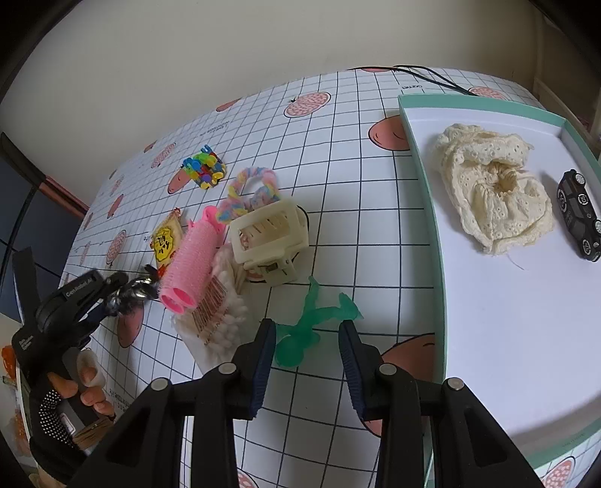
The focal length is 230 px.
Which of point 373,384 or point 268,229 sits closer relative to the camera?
point 373,384

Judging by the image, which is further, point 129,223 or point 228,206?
point 129,223

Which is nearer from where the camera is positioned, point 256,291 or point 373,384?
point 373,384

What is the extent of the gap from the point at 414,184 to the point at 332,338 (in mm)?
128

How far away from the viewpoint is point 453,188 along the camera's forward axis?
11.4 centimetres

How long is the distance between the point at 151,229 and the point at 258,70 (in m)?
0.383

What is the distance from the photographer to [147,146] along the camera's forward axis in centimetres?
48.6

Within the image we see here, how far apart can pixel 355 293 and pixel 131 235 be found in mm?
343

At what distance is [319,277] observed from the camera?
15.3cm

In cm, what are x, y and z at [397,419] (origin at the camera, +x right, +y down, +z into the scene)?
(2.7, 4.5, 5.2)

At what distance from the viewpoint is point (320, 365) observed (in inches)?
5.12

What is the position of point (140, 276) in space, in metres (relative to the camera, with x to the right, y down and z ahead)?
(-0.174, 0.013, 0.201)

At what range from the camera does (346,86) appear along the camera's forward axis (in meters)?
0.252

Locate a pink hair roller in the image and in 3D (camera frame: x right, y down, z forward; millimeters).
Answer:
(192, 270), at (-71, 4, 133)

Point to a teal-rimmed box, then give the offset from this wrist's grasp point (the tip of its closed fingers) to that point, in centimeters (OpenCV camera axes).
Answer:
(425, 180), offset (7.3, -8.8, -0.7)

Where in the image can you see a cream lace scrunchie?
[492, 188]

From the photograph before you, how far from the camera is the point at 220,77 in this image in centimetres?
35.9

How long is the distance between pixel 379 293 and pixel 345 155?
13.0cm

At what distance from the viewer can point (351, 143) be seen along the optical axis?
0.197m

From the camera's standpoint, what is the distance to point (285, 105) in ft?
0.904
